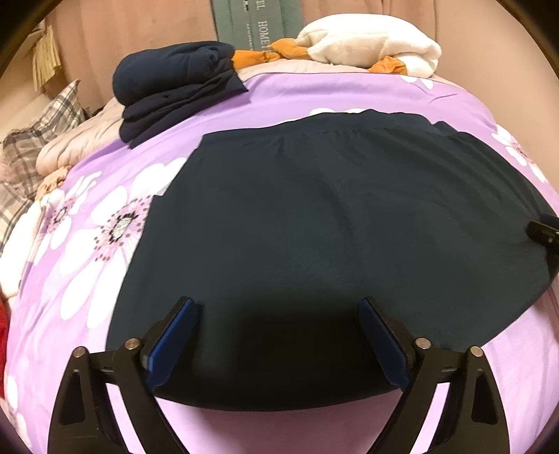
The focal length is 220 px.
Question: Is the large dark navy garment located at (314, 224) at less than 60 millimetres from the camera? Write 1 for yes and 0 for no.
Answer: 0

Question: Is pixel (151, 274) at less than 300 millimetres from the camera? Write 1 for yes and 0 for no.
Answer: 1

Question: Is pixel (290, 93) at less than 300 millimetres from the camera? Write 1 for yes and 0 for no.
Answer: 0

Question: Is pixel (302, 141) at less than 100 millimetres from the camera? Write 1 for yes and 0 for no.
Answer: 0

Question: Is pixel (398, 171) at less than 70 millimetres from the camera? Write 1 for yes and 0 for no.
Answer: 0

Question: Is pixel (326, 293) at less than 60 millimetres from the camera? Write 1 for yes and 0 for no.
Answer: 0

